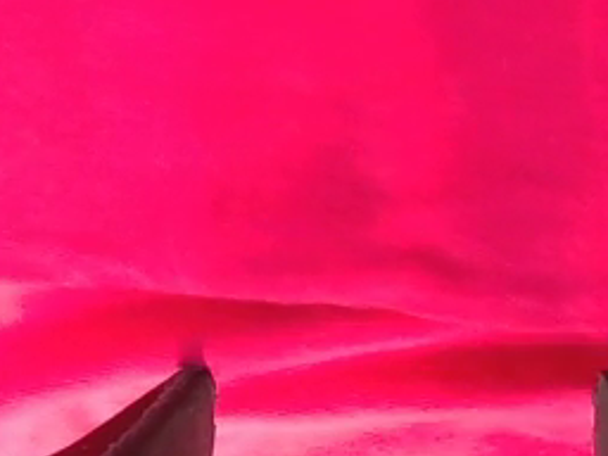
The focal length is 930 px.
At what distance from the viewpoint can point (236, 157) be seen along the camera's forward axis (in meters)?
0.126

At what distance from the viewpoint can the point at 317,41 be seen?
114 millimetres

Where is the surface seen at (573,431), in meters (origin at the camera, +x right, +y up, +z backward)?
(0.047, -0.036, -0.158)

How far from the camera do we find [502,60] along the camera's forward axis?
0.112 metres

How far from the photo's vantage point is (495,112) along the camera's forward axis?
117 mm

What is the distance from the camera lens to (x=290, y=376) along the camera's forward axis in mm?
153

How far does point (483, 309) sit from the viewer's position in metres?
0.134

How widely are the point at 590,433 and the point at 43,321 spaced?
3.70 inches

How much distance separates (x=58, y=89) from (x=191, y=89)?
1.7 cm

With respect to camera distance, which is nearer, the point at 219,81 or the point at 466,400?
the point at 219,81

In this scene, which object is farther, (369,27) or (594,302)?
(594,302)

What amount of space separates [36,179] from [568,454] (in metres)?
0.101

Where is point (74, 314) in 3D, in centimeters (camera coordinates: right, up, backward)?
(-3.6, -1.4, -15.0)

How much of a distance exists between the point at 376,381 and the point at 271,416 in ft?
0.063

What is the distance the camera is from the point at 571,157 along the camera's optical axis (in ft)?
0.392

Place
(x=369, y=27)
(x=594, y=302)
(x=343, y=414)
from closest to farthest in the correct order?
(x=369, y=27) < (x=594, y=302) < (x=343, y=414)

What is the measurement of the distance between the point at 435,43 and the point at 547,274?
0.129ft

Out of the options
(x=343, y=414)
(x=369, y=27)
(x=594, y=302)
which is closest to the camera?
(x=369, y=27)

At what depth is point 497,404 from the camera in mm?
152

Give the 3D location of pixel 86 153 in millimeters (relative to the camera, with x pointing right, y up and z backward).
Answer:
(-29, 10, -128)

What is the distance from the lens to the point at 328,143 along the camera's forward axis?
123mm

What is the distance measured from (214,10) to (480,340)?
6.5cm

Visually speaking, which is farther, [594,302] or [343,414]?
[343,414]
